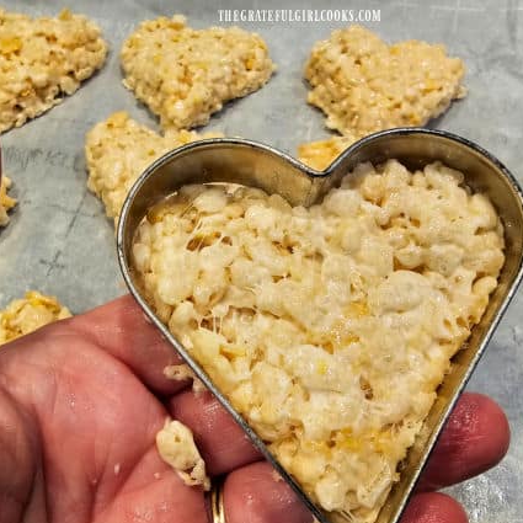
Could you estimate how much farther point x=235, y=458 is from the camera than the heart-shaped popcorn treat at x=329, y=311?
=> Approximately 40 millimeters.
Depth estimate for point x=19, y=375, please.
=> Approximately 222 millimeters.
how far away is point x=291, y=223 from the camera in this shot
=> Approximately 213 millimeters.
Distance of point x=220, y=428 from the lens?
=> Approximately 242 millimeters.
How far are the heart-shaped popcorn treat at x=329, y=311 and point x=235, y=458 from each other?
=> Approximately 57 millimeters.
